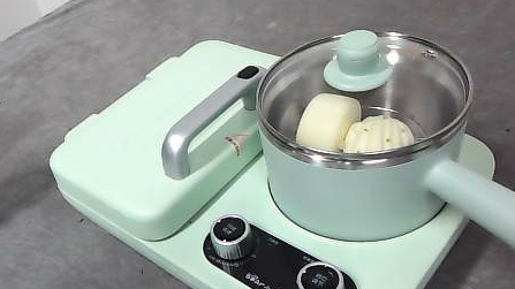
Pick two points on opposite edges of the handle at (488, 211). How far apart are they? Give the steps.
Actual size ~ 3.0 cm
Edges: (481, 226), (502, 185)
Size in pixels = sqrt((502 - 481)**2 + (226 - 185)**2) = 46 px
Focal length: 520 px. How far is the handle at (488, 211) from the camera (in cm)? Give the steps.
Depth = focal length * actual size / size in pixels = 520 * 3.0 / 46 = 33.9 cm
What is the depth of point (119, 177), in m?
0.473
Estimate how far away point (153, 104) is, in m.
0.545
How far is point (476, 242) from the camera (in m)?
0.452
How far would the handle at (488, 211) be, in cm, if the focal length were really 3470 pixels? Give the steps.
Depth = focal length * actual size / size in pixels = 3470 * 3.0 / 46 = 226.3 cm
